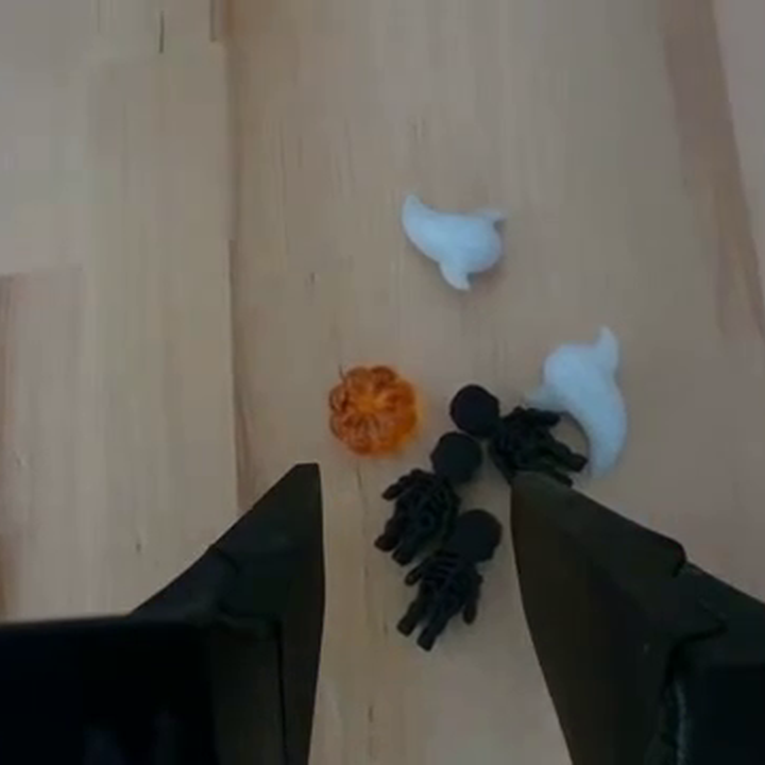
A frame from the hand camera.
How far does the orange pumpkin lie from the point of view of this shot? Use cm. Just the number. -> 17.3
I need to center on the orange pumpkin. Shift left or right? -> left
